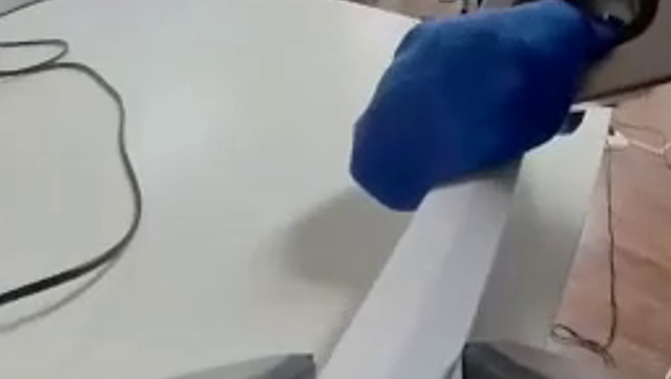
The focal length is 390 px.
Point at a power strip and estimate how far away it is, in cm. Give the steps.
Pixel: (419, 286)
Opposite edges: (375, 283), (473, 326)
Apparent span = √((473 - 375)² + (326 - 283)²) = 107 px
Physical span ≈ 3.0 cm
Depth = focal length × physical span / apparent span = 390 × 3.0 / 107 = 10.9 cm
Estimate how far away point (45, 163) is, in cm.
21.6
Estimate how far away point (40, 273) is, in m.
0.155
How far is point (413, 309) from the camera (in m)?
0.105
